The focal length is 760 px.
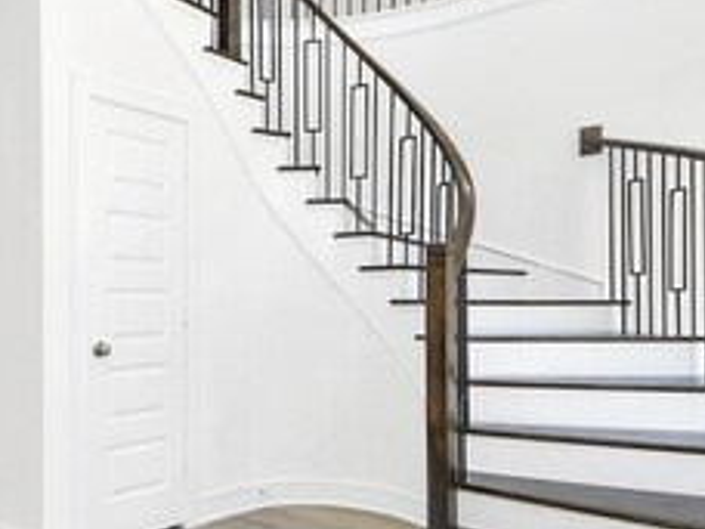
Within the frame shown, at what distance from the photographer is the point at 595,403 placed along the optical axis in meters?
3.51

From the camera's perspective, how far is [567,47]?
523 centimetres

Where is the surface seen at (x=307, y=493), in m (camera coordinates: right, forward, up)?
(-0.29, 4.25, -1.29)

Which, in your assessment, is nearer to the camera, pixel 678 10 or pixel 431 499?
pixel 431 499

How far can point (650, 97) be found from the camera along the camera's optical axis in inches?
195

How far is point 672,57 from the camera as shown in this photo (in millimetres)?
4912

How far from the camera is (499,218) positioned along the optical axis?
5.43 meters

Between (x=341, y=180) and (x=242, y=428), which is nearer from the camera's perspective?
(x=242, y=428)

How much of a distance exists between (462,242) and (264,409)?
158 cm

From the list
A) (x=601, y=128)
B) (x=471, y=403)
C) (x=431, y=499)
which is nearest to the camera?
(x=431, y=499)

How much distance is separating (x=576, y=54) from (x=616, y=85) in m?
0.33

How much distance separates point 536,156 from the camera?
534 cm

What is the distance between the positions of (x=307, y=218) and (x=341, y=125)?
142cm

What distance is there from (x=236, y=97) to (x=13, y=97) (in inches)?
51.8

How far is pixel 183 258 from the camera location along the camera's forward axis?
147 inches

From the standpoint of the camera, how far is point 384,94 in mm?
5498

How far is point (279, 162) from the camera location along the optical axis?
14.5 ft

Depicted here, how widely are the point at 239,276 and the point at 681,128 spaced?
105 inches

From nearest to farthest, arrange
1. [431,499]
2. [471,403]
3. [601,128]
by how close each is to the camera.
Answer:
[431,499]
[471,403]
[601,128]

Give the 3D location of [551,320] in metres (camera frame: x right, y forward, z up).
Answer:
(1.02, 4.52, -0.32)

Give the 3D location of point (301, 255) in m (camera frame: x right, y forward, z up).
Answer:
(-0.34, 4.31, 0.04)

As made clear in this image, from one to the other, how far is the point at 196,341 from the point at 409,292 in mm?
1229
